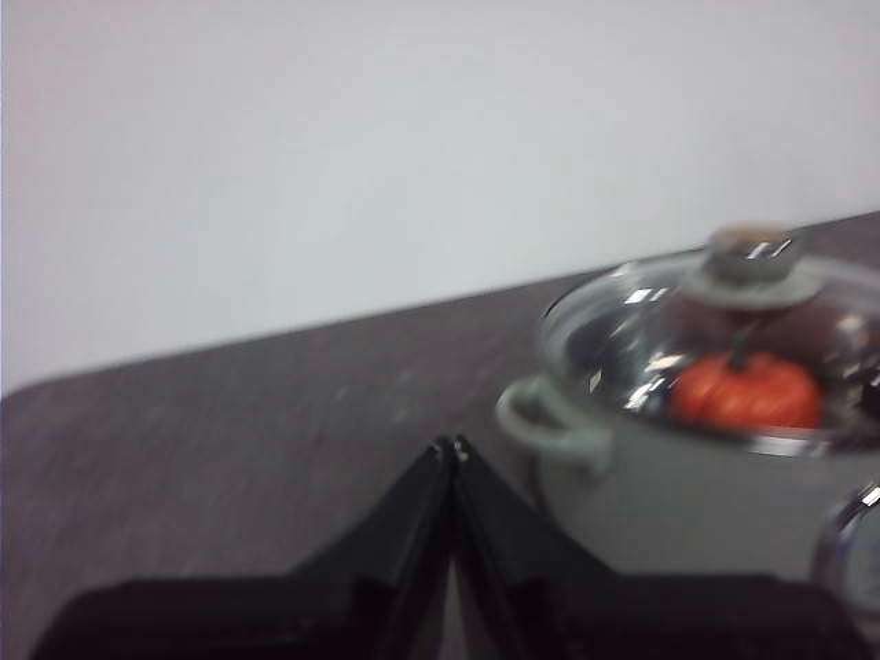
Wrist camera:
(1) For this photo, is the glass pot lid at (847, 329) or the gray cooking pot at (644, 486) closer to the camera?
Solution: gray cooking pot
